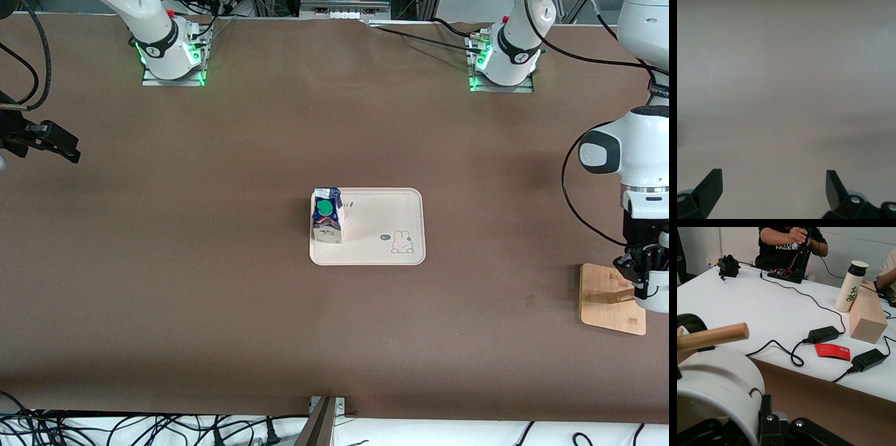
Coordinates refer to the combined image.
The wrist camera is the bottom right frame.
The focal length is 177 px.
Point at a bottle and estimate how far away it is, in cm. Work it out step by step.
Pixel: (850, 286)
Edge pixels: (840, 311), (861, 261)
Size in the image = sqrt((861 - 840)^2 + (311 - 261)^2) = 54 px
True size: about 21.8 cm
Depth = focal length * true size / size in the image = 177 * 21.8 / 54 = 71.5 cm
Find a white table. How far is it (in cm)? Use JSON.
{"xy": [761, 304], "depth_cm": 76.9}
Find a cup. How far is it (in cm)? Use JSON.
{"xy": [707, 377], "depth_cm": 10.8}
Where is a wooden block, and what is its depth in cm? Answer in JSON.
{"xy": [867, 313], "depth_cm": 64.3}
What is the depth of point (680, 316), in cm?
11.7
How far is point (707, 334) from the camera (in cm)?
10.0
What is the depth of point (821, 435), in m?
0.097
